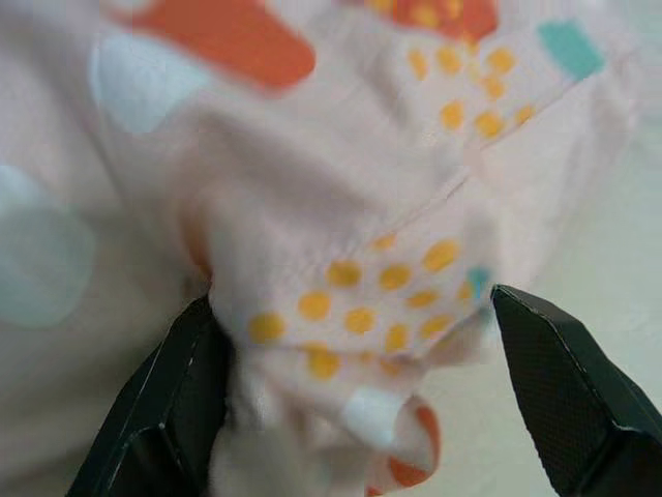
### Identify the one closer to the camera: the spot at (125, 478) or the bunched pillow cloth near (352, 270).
the spot at (125, 478)

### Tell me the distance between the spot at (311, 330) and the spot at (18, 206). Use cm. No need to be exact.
6 centimetres

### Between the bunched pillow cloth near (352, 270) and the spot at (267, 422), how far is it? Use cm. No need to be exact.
3 centimetres

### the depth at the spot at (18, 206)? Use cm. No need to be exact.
8 centimetres

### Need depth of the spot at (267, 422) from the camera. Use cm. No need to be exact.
8 centimetres

